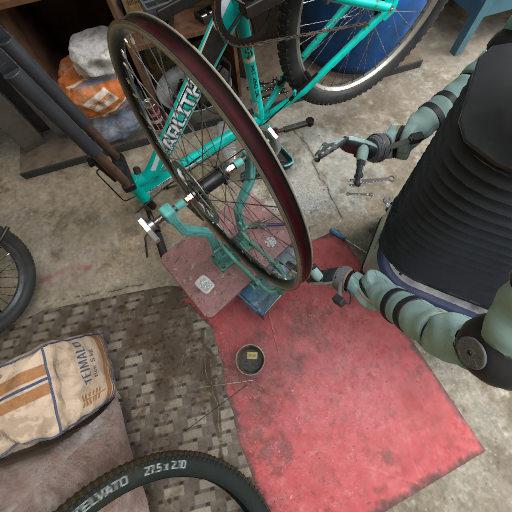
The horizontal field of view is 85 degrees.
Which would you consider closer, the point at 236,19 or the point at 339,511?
the point at 236,19

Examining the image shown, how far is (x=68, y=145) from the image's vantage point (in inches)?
51.03

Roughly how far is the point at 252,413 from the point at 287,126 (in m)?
1.184

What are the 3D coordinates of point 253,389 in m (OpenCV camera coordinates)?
(-0.008, 0.426, 0.886)

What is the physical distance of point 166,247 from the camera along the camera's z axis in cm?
110.1

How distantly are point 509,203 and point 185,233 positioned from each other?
60.7 cm

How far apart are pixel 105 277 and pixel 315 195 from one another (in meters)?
0.897

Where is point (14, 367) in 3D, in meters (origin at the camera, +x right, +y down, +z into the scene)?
(-0.581, 0.268, 0.667)

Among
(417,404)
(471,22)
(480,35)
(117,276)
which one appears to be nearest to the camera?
(417,404)

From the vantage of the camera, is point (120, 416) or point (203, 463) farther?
point (120, 416)

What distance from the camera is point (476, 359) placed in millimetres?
329

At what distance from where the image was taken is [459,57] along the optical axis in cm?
144.4

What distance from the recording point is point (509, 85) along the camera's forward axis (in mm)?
448

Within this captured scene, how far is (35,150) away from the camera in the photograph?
1.295m

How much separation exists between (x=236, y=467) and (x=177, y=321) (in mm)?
477

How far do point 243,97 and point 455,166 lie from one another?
116.7cm

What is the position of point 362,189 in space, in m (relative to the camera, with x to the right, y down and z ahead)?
(0.445, -0.278, 1.159)

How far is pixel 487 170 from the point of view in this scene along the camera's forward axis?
419 mm

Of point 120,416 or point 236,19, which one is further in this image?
point 120,416

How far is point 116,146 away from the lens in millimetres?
1277

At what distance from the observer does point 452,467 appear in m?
0.782

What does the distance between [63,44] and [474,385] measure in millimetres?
2190

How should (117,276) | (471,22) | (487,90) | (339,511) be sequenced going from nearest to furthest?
(487,90) < (339,511) < (117,276) < (471,22)
